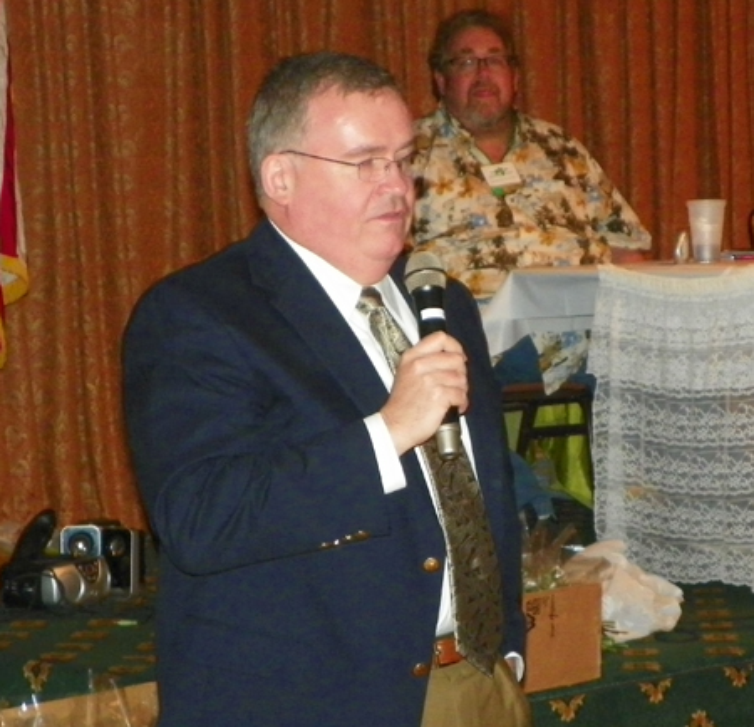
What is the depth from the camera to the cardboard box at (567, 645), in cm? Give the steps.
Edge pixels: (562, 585), (562, 687)
True span parallel to the image plane ≈ 22.5 cm
Span in the image = 687 − 585 = 102 px
Focal length ≈ 1450 px
Distance = focal length × true span / span in the image = 1450 × 22.5 / 102 = 319.9 cm
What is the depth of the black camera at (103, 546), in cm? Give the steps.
Edge pixels: (59, 553), (143, 553)
True span parallel to the image plane ≈ 23.5 cm
Span in the image = 143 − 59 = 84 px
Distance = focal length × true span / span in the image = 1450 × 23.5 / 84 = 405.7 cm
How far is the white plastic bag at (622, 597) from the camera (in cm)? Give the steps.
Edge pixels: (593, 543), (657, 632)
True span parallel to the image plane ≈ 27.1 cm
Span in the image = √((657 − 593)² + (632 − 543)²) = 110 px
Distance = focal length × true span / span in the image = 1450 × 27.1 / 110 = 357.2 cm
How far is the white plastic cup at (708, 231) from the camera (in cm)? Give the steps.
Edge pixels: (706, 199), (706, 263)
True span parallel to the image plane ≈ 18.2 cm
Span in the image = 263 − 199 = 64 px
Distance = focal length × true span / span in the image = 1450 × 18.2 / 64 = 412.3 cm
